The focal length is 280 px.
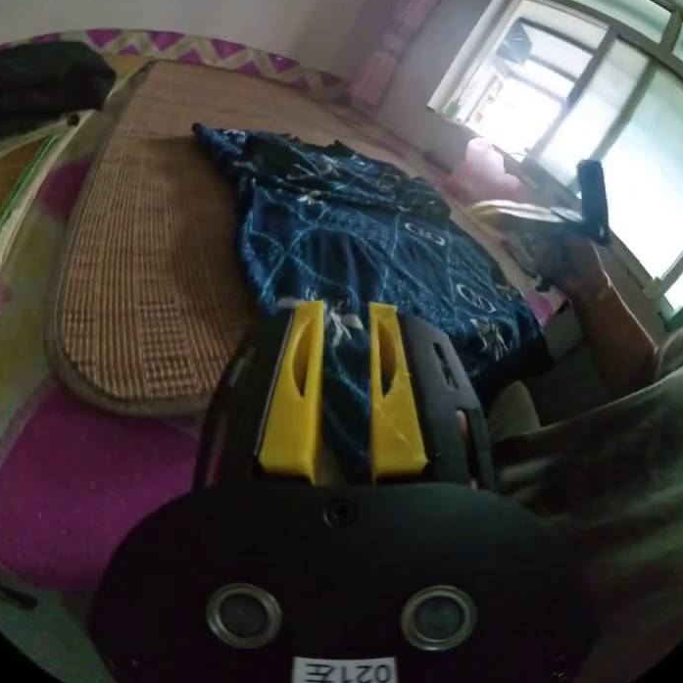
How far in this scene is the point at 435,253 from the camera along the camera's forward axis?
522 mm

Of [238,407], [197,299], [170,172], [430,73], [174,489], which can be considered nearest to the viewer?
[238,407]

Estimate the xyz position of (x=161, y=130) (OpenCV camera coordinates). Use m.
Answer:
(-0.421, -0.454, 0.429)

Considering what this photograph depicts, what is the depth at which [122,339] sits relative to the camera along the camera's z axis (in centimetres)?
20.3

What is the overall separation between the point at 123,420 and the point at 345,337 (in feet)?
0.697

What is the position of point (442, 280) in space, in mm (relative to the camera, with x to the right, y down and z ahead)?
(186, -109, 480)

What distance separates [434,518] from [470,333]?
1.265 ft

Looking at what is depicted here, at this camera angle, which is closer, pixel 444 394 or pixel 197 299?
pixel 444 394

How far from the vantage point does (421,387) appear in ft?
0.273

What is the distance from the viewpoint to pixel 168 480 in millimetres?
168

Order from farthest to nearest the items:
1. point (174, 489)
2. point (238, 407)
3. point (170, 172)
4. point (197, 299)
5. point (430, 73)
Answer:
point (430, 73) → point (170, 172) → point (197, 299) → point (174, 489) → point (238, 407)

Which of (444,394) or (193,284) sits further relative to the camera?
(193,284)

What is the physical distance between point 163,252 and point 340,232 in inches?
9.75

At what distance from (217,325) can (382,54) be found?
2616 mm

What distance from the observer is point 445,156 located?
62.87 inches

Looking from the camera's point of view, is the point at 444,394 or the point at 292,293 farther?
the point at 292,293

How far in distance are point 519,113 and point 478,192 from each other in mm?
1025

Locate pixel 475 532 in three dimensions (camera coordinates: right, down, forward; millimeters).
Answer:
(26, 40, 46)

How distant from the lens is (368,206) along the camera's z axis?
513mm

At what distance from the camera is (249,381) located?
8.5cm

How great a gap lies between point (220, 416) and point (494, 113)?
2385 mm

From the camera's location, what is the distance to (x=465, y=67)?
1296 mm

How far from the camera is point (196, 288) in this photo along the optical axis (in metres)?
0.267
